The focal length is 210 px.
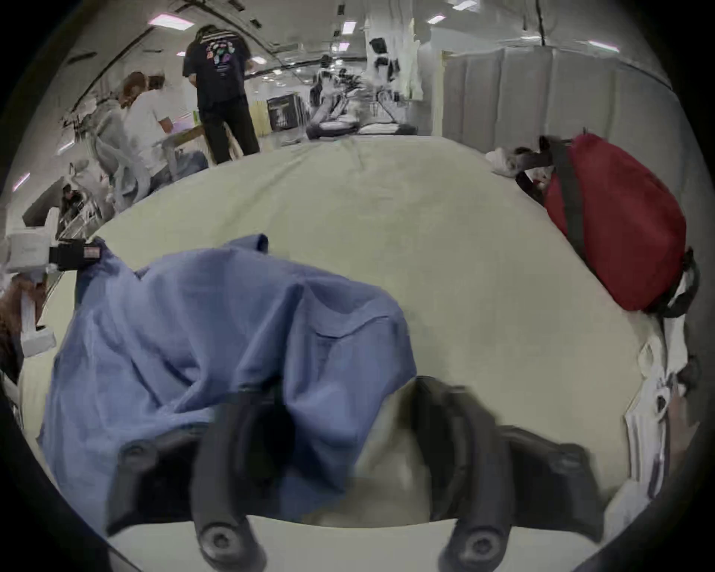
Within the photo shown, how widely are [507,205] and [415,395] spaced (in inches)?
11.41

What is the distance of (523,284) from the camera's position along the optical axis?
5.60 inches

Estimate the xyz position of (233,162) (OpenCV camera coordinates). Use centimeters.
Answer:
(-38.0, -37.9, 50.7)

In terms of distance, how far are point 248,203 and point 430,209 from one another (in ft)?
0.784

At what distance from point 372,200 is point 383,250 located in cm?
9.7

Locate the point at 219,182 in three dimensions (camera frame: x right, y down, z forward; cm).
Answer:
(-30.6, -23.0, 36.9)

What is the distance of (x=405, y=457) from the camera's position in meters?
0.077

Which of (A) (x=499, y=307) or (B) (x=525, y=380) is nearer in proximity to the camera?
(B) (x=525, y=380)

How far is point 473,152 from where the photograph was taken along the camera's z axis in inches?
18.39

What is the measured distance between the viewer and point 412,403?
9.0cm

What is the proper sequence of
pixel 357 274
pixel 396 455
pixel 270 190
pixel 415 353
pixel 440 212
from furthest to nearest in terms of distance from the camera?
pixel 270 190 > pixel 440 212 > pixel 357 274 > pixel 415 353 > pixel 396 455

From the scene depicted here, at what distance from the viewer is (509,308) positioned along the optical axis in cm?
12.8

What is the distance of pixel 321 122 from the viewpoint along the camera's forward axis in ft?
8.910

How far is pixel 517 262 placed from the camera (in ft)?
0.525

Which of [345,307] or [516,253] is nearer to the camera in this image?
[345,307]

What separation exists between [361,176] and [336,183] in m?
0.045

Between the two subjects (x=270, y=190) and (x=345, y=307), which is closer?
(x=345, y=307)

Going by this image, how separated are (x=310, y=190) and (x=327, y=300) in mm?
216

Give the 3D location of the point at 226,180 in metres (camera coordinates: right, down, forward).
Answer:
(-0.283, -0.228, 0.366)

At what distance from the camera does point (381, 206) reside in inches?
8.86

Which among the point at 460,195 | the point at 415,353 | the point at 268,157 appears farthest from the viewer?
the point at 268,157

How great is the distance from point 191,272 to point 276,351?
7.4 centimetres

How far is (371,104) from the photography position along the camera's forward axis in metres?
2.621
